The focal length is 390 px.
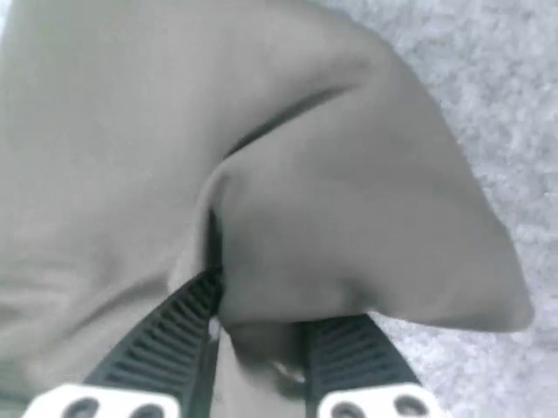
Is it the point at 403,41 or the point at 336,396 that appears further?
the point at 403,41

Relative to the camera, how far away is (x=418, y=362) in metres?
0.142

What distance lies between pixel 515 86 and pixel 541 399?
112 mm

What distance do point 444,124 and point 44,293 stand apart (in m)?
0.149

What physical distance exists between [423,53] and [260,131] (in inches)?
1.93

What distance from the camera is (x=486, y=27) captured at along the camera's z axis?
0.103 meters

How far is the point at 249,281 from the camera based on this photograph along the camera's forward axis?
11.8cm

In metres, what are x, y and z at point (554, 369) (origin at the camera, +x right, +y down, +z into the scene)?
(0.097, 0.057, 0.137)

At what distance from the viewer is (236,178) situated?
11.6 cm

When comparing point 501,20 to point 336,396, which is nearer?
point 336,396

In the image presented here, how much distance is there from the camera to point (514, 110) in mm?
109

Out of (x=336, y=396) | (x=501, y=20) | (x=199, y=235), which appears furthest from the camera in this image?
(x=199, y=235)

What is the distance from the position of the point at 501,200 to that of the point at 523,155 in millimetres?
14

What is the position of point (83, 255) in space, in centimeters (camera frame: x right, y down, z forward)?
(-6.8, 1.7, 14.1)

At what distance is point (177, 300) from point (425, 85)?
89 mm

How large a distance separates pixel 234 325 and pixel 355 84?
75mm

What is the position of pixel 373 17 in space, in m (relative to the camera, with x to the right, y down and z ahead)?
(0.026, -0.050, 0.106)

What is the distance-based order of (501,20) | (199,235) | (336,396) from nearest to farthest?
1. (336,396)
2. (501,20)
3. (199,235)

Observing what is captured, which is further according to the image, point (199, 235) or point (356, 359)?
point (199, 235)

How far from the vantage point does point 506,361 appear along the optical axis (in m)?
0.138

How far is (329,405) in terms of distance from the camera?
2.83 inches

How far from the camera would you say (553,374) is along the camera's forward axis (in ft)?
0.450

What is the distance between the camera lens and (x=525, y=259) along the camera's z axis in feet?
0.398
